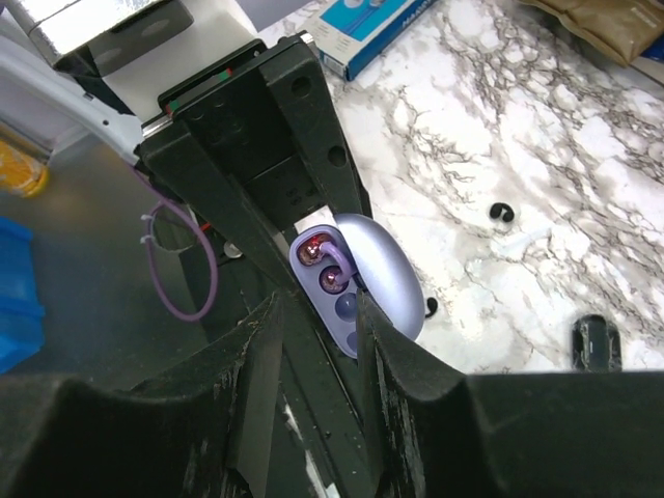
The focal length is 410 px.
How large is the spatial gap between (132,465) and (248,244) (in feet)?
0.445

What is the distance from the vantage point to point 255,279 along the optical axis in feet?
1.660

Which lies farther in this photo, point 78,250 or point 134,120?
point 78,250

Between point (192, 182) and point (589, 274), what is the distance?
0.412 meters

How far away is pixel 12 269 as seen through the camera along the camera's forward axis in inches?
22.16

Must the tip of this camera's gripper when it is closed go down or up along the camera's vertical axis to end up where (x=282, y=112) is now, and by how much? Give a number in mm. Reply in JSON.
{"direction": "up", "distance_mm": 74}

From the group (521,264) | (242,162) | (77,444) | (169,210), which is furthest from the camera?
(169,210)

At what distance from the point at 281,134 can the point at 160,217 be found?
1.488ft

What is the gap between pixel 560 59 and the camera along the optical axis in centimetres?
51.1

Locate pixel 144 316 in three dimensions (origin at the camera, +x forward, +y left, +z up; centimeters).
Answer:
(52.6, 24.7, -8.5)

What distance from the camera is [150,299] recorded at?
53.3 cm

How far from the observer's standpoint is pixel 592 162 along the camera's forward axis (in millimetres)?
456

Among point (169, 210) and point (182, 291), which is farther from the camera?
point (169, 210)

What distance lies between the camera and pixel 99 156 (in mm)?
652

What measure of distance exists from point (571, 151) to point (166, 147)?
46.7 centimetres

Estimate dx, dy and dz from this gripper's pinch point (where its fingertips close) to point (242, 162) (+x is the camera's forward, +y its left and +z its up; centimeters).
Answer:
(3.9, 3.7, 6.1)

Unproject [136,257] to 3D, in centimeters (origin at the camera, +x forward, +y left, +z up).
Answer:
(56.2, 27.5, -0.9)

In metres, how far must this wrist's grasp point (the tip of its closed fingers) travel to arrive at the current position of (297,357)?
0.331

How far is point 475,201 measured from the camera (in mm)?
474

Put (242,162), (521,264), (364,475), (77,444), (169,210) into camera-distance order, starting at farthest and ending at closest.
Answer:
(169,210)
(521,264)
(364,475)
(242,162)
(77,444)

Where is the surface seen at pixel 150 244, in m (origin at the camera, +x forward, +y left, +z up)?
(0.565, 0.256, 0.010)

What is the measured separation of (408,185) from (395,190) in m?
0.016

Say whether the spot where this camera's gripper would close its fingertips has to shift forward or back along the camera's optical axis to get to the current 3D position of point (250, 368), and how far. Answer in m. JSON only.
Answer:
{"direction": "back", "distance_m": 0.055}

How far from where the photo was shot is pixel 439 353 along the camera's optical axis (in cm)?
42.6

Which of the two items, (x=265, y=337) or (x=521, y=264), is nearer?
(x=265, y=337)

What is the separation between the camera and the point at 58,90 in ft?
1.289

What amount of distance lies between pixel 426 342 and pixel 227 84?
35.0cm
